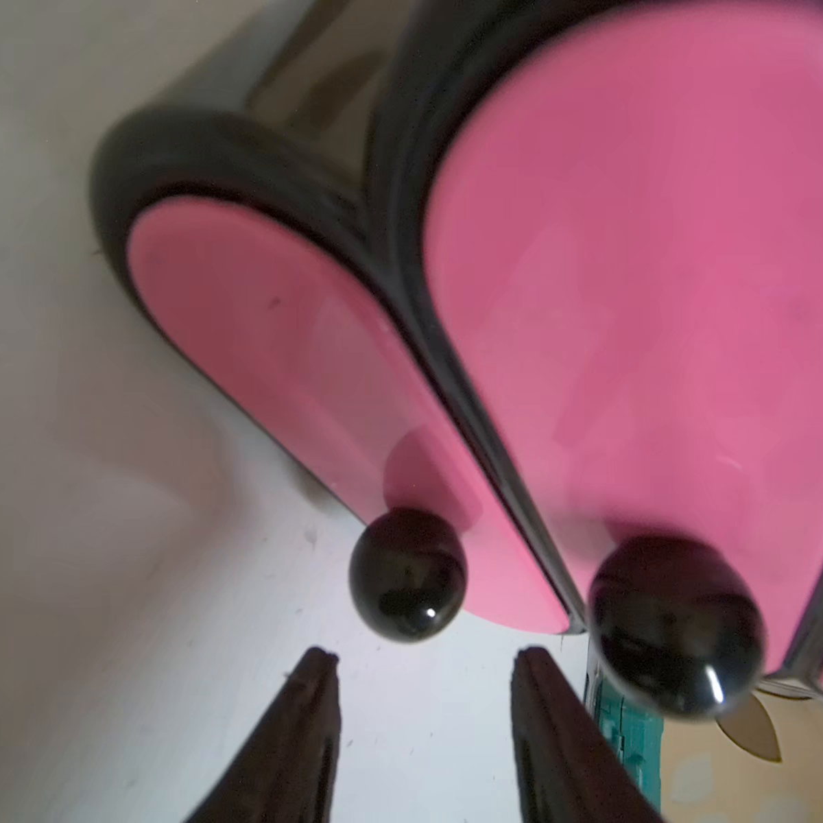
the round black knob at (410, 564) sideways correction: left 0.4 centimetres
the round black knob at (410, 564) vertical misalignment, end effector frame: up 1.6 centimetres
